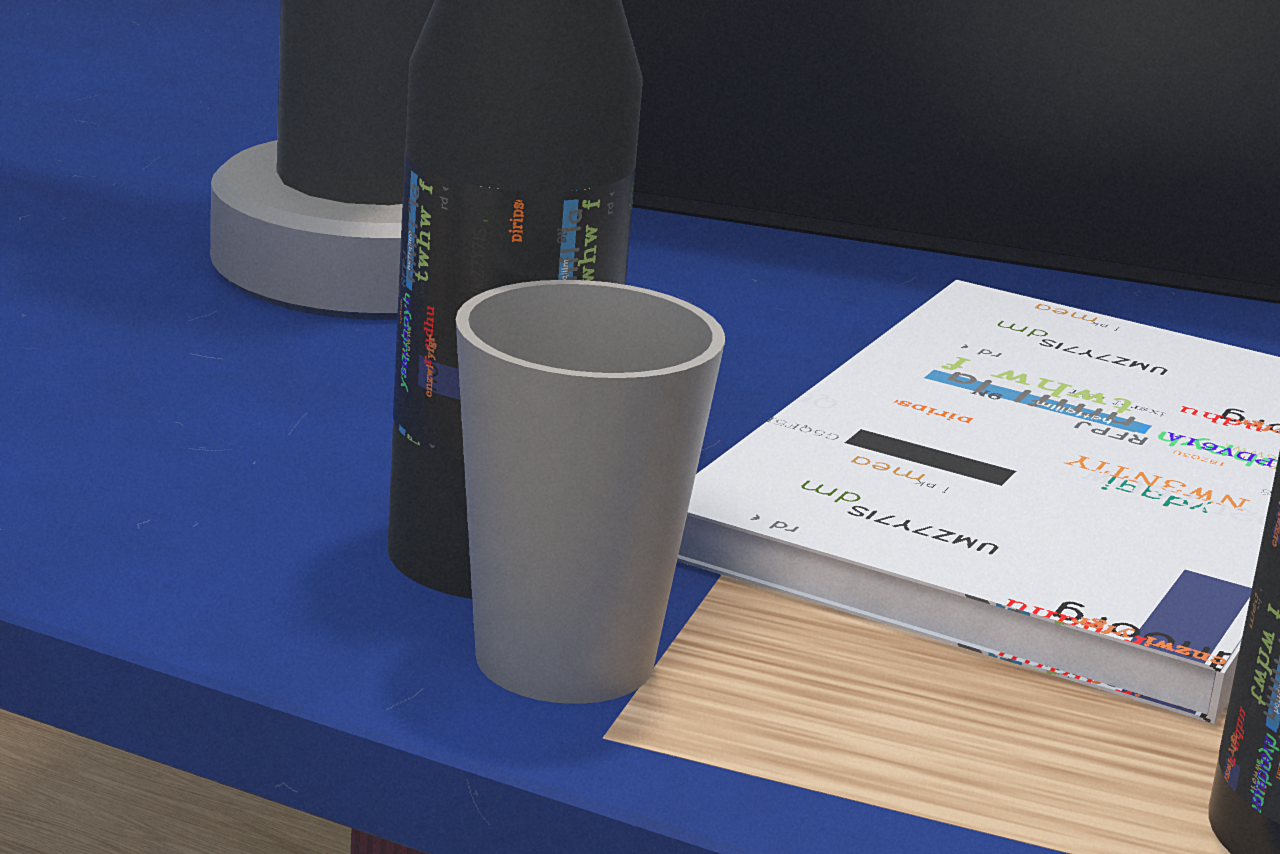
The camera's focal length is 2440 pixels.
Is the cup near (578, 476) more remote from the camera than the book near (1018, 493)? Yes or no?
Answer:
No.
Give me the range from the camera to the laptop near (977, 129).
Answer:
91.6 cm.
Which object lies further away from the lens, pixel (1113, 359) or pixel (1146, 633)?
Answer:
Pixel (1113, 359).
